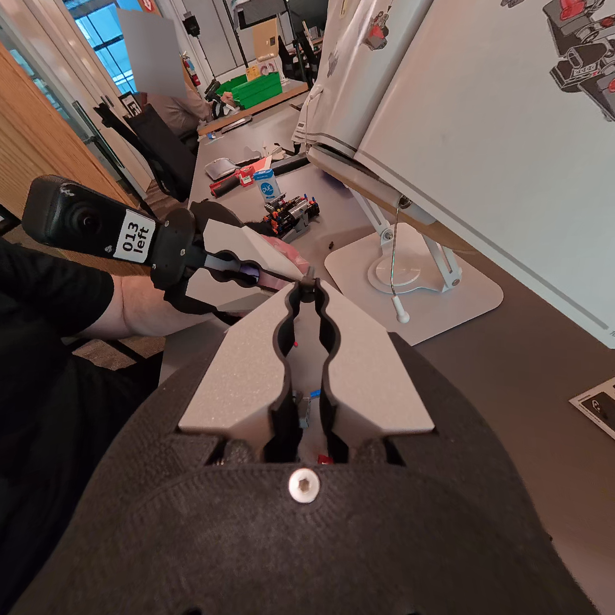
Q: what is distance of the partly built multicoloured Lego assembly located at (292, 213) to the camera
A: About 50.7 cm
Q: Can you tell how far the spot at (487, 200) is from the camera?
A: About 14.3 cm
Q: Which has the larger depth value, the white stand located at (416, 276) or the spot at (219, 563)?
A: The white stand located at (416, 276)
Q: How far into the scene is the spot at (136, 289), counting from the camera?
A: About 40.0 cm
Q: Which is at a greater distance from the camera, the spot at (34, 56) or the spot at (35, 133)?
A: The spot at (34, 56)
Q: Report the depth value at the spot at (242, 520).
A: About 4.5 cm
Q: Tell me how far into the scene the spot at (78, 71) sits, measured from the camera.
A: About 363.0 cm
